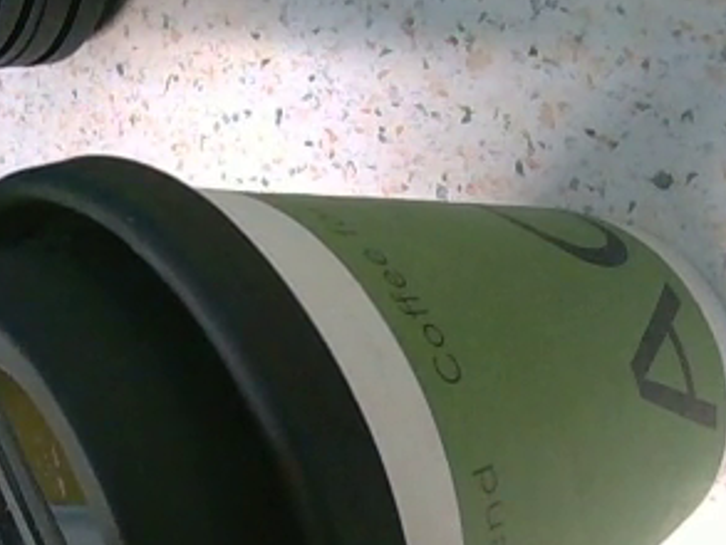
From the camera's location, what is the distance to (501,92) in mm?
200

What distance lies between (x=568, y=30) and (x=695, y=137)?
1.29 inches

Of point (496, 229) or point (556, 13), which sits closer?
point (496, 229)

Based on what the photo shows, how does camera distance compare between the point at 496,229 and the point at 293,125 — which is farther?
the point at 293,125

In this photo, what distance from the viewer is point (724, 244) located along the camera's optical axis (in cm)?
17.1

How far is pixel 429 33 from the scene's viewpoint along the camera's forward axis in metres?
0.210

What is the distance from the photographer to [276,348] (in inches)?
3.42

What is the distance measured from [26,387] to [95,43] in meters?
0.235

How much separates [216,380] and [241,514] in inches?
0.48

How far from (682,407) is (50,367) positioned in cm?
9.9

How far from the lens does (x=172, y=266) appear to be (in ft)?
0.291

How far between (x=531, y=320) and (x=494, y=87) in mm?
90

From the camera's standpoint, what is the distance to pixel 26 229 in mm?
109

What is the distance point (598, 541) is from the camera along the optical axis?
12.3 centimetres

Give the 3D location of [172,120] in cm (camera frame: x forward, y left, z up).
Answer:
(27.8, 5.5, 4.4)

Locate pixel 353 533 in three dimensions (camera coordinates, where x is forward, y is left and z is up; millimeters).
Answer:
(84, 1, -23)

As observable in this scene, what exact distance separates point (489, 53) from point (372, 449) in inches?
5.10

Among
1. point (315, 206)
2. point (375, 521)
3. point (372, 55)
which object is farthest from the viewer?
point (372, 55)

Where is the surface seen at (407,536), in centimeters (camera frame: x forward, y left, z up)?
(9.0, -0.4, -2.5)

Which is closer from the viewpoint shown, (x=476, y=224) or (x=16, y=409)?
(x=16, y=409)

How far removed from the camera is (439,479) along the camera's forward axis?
0.315 ft

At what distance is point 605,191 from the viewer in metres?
0.186

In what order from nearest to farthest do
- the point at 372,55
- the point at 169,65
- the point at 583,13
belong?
the point at 583,13 → the point at 372,55 → the point at 169,65
